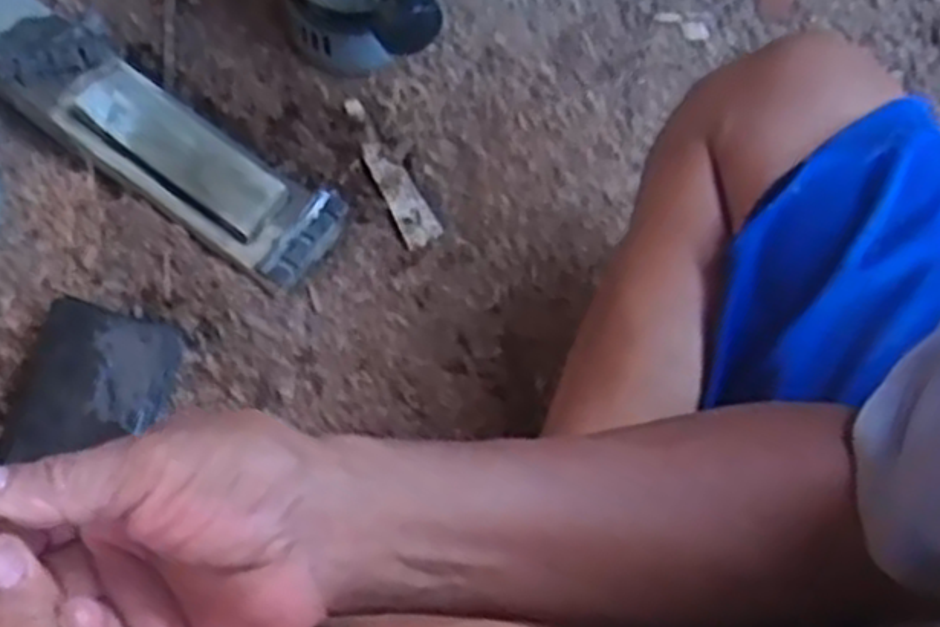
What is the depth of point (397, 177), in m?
0.864
